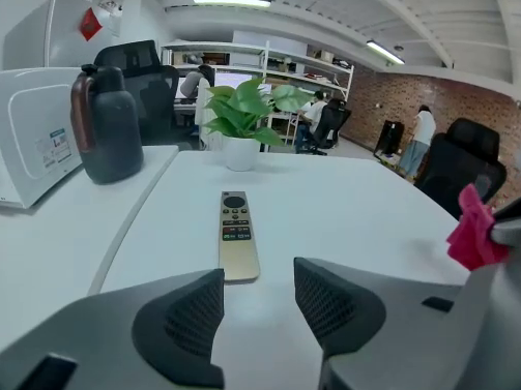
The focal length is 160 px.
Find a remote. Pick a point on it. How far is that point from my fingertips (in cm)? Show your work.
Where the fingertips would meet: pixel (268, 255), depth ≈ 11.0 cm
Remote: pixel (238, 259), depth ≈ 16.0 cm
Forward = object depth − fingertip depth = 16.0 − 11.0 = 5.0 cm
Right of the fingertips ≈ -2.9 cm
Down from the fingertips ≈ 2.9 cm
Straight-line distance = √(forward² + right² + down²) = √(5.0² + (-2.9)² + 2.9²) = 6.5 cm
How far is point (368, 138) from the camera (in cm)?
409.1
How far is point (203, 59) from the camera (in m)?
3.434
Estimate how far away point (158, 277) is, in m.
0.139
